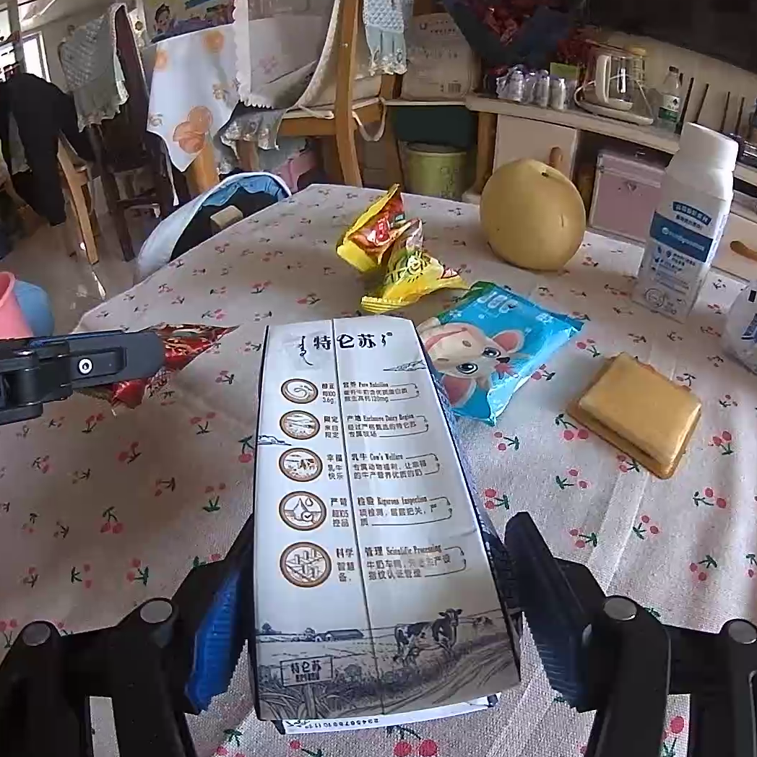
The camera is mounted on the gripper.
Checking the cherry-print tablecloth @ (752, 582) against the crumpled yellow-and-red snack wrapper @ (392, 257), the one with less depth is the cherry-print tablecloth.
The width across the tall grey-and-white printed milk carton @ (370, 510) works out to 5.3 centimetres.
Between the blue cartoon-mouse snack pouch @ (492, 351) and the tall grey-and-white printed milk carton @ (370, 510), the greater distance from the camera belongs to the blue cartoon-mouse snack pouch.
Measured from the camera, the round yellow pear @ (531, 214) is 26.6 centimetres away.
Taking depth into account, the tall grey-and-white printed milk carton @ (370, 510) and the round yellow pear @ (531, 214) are 24.3 centimetres apart.
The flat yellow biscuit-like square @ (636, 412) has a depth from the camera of 19.3 centimetres.
